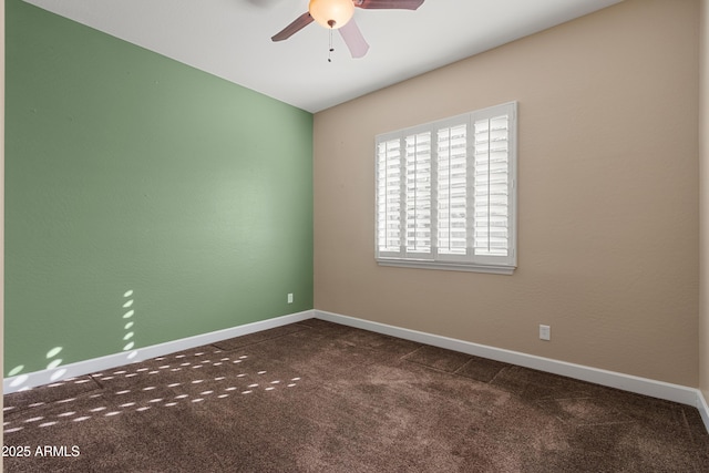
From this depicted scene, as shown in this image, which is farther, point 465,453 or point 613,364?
point 613,364

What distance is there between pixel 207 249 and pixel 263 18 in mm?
2205

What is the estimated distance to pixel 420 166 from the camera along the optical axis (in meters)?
3.72

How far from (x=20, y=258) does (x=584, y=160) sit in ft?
14.0

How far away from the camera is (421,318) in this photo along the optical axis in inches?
149

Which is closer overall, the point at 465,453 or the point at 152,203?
the point at 465,453

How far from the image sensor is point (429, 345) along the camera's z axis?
368 cm

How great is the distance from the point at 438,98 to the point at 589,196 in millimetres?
1677

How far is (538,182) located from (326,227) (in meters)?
2.59

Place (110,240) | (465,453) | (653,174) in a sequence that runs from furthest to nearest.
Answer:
(110,240) > (653,174) > (465,453)

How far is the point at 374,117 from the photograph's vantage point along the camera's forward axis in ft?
13.6

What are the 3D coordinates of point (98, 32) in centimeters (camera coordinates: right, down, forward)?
(-211, -168, 297)

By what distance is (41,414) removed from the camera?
2.29m

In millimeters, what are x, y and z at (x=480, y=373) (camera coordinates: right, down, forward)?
(1024, 1119, 2945)

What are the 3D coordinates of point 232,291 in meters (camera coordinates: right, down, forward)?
(-1.34, 0.61, 3.95)

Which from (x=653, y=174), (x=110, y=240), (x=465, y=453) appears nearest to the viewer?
(x=465, y=453)

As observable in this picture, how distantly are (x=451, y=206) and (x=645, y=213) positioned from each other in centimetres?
145

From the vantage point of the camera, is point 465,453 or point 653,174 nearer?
point 465,453

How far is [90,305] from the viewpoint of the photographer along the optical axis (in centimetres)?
294

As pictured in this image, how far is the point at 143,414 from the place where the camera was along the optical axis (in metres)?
2.30

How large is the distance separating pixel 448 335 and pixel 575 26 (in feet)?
9.32

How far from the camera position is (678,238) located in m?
2.46

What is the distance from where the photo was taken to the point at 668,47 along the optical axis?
248 cm
